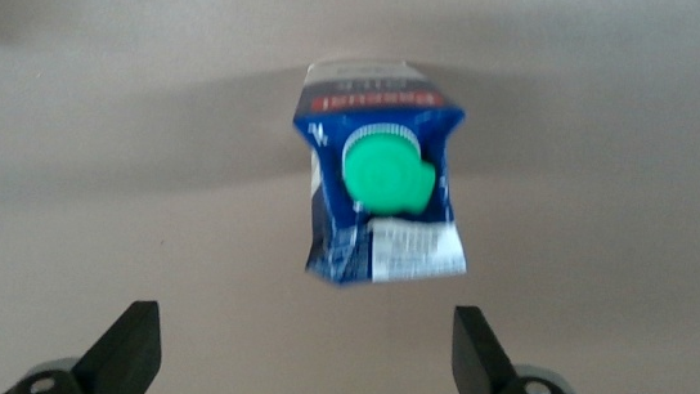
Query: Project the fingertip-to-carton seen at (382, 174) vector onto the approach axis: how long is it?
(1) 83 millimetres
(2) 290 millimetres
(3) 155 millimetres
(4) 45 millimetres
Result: 4
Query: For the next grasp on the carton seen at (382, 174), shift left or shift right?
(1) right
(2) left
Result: 1
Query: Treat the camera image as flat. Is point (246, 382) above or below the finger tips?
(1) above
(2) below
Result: 2
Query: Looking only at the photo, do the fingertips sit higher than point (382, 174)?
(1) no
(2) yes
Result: 1
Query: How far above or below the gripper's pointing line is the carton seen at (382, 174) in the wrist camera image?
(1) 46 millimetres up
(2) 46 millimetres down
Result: 1
